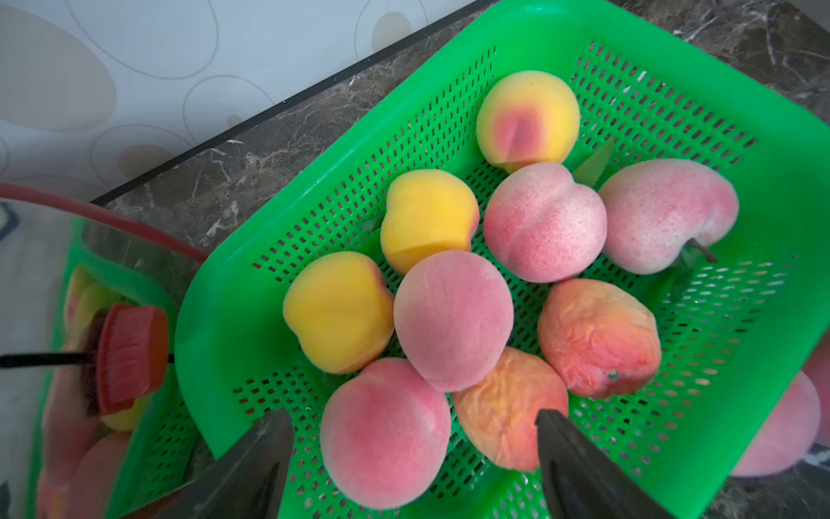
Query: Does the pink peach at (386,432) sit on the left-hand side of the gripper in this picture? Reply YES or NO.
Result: YES.
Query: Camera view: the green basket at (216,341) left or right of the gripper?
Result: Left.
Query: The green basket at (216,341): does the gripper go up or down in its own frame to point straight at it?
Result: Down.
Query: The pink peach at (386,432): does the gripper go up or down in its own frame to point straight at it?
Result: Down.
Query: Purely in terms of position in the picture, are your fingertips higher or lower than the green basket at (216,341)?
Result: Lower.
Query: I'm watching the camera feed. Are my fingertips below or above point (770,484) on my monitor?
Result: Above.
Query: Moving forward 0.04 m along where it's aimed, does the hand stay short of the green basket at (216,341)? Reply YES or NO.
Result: YES.
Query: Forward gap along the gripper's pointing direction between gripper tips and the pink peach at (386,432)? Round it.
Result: 4 cm.
